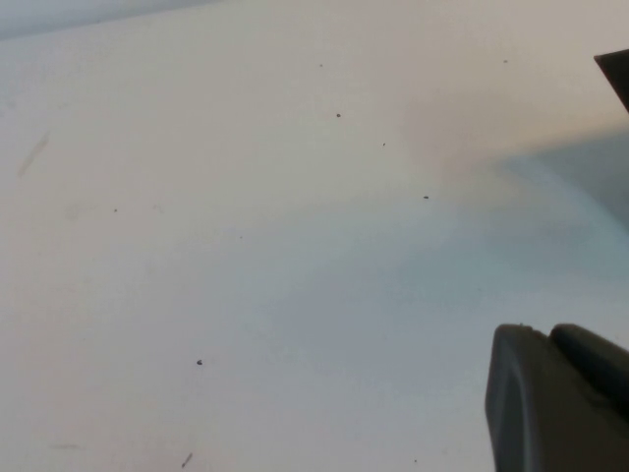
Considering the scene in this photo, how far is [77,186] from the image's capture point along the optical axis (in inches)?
16.79

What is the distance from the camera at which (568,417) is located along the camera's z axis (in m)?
0.079

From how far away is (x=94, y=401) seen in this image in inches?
12.11

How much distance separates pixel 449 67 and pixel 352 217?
6.76 inches

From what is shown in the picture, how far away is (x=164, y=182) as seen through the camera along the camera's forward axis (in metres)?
0.415

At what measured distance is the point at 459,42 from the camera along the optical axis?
481 mm

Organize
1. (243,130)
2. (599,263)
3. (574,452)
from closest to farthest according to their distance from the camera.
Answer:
(574,452), (599,263), (243,130)

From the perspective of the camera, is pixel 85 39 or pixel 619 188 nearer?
pixel 619 188

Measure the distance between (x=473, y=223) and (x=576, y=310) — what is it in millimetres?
78

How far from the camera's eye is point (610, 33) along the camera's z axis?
455 mm

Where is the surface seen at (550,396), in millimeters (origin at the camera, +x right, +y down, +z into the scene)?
(34, 22, 85)

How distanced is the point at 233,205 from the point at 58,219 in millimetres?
122

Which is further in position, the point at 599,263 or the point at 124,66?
the point at 124,66

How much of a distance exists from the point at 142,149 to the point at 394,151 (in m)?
0.187

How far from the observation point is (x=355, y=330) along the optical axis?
0.310 m

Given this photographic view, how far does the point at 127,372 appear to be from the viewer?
1.041 ft

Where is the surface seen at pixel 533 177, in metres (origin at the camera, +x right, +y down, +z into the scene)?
(0.136, -0.041, 0.364)

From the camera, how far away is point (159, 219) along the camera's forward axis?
392 millimetres

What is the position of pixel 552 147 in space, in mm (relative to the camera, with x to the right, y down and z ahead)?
(153, -61, 379)

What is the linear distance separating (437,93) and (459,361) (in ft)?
0.740

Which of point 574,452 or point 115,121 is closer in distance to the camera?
point 574,452

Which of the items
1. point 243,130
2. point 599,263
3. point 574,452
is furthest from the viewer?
point 243,130

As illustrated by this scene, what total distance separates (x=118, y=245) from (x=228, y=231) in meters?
0.072
